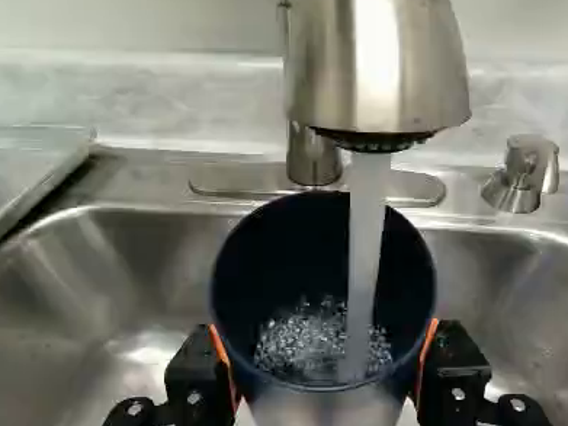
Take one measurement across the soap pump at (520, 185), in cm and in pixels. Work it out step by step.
Actual span ≈ 7.1 cm
Opposite edges: (506, 212), (546, 139)
Span in pixels = √((546 − 506)² + (212 − 139)²) = 83 px
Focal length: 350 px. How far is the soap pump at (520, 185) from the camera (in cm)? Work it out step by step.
Distance from the camera = focal length × actual span / span in pixels = 350 × 7.1 / 83 = 29.9 cm
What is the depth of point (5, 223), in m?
0.294
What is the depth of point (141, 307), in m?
0.422
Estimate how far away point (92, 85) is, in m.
0.390
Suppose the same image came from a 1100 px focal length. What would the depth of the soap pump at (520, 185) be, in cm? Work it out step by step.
Distance from the camera = focal length × actual span / span in pixels = 1100 × 7.1 / 83 = 94.1 cm
